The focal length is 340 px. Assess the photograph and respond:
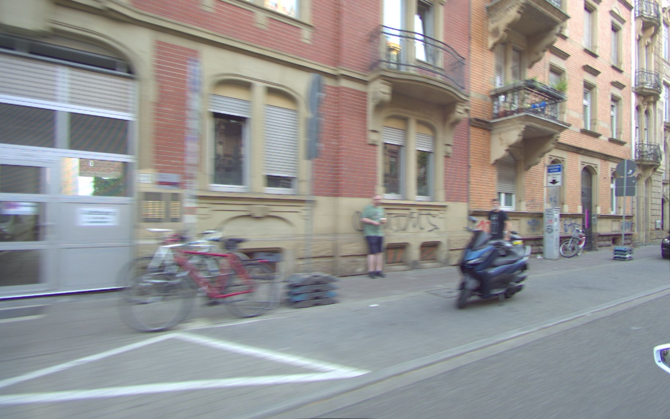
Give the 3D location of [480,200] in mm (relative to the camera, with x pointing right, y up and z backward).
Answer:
(4396, 340, -10580)

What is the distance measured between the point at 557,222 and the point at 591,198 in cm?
343

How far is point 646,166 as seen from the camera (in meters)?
18.1

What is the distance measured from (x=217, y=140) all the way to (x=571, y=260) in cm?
1234

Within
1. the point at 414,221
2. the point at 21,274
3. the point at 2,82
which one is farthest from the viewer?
the point at 414,221

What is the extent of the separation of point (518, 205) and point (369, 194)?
21.6 feet

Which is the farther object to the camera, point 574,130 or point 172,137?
point 574,130

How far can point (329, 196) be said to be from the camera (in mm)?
7817

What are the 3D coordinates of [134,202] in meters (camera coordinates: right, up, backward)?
(-3.35, 0.16, -5.66)

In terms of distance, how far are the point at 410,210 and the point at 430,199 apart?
1.02 m

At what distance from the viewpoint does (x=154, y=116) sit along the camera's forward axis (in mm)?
5793

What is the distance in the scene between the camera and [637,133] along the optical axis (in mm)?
18364

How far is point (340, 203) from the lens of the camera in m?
7.73

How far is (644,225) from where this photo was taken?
19104 mm

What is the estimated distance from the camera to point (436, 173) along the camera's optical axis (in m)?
9.52

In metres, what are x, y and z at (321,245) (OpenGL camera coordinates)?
(-0.35, -0.70, -7.47)

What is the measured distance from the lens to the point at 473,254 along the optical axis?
209 inches

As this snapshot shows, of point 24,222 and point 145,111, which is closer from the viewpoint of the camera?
point 145,111

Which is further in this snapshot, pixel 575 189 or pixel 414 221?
pixel 575 189

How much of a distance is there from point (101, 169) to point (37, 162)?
79cm

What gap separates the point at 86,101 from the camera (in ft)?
18.0

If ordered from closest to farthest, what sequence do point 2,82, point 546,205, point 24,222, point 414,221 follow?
1. point 2,82
2. point 414,221
3. point 546,205
4. point 24,222

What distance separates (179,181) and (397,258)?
5362 mm
